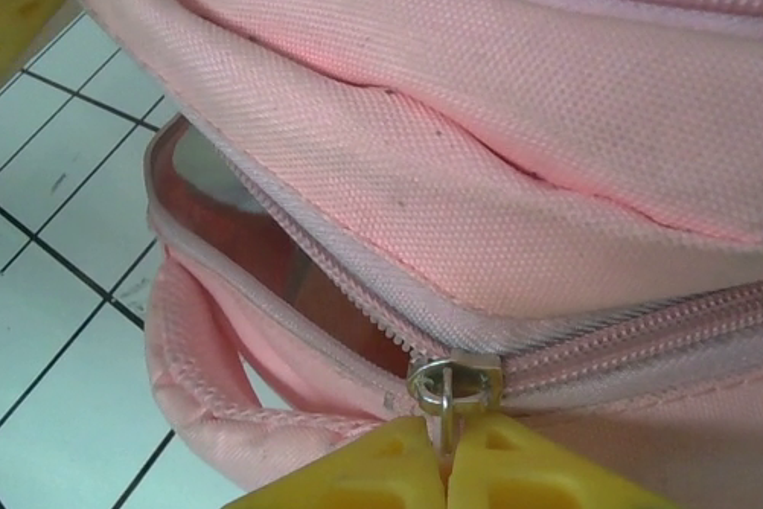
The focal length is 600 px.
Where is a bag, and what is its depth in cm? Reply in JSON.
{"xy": [576, 116], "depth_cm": 7.5}
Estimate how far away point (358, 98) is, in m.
0.085
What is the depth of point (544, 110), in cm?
7.6
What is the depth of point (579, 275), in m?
0.080
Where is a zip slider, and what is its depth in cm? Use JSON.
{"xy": [460, 386], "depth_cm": 8.8}
